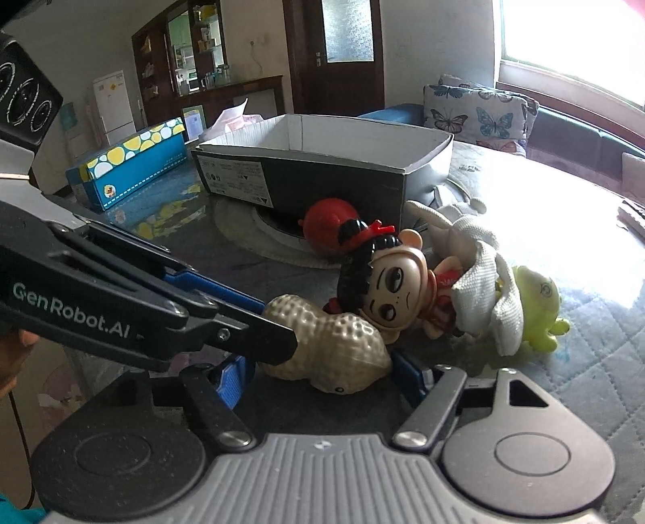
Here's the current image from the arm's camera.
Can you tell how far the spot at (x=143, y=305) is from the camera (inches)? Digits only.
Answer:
3.0
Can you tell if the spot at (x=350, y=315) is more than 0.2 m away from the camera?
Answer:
no
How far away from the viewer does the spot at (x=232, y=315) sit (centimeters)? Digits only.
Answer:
11.8
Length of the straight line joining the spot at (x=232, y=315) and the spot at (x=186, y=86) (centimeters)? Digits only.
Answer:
461.8
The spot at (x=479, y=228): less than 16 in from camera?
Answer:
yes
